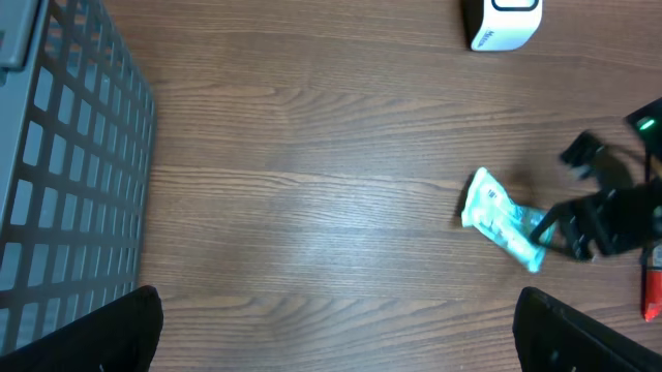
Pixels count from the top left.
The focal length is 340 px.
The spot at column 487, row 307 or the spot at column 560, row 92: which one is farther away from the camera?

the spot at column 560, row 92

If I'm looking through this camera, how far away is the spot at column 185, row 326 in inches? A rough figure will do.

about 16 inches

How far does the spot at column 594, row 159 lie from the point of view of this shot in inches? A rough figure will do.

about 15 inches

